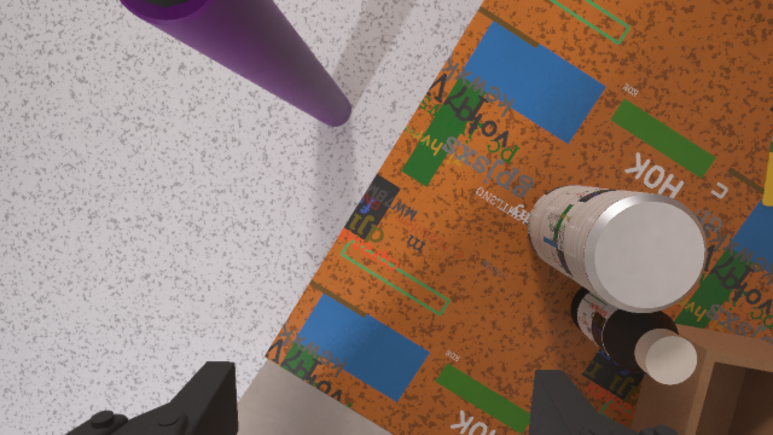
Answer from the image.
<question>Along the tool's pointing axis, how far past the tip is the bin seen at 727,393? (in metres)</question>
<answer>0.218 metres.</answer>
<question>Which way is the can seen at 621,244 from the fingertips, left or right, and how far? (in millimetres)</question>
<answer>For the can seen at 621,244: 125 millimetres to the right.</answer>
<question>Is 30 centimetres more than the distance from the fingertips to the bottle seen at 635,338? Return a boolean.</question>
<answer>true</answer>
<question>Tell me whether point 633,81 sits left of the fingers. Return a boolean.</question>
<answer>false</answer>
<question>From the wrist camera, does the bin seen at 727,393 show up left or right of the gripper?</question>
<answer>The answer is right.</answer>
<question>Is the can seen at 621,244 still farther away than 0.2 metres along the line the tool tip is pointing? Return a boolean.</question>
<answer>false</answer>
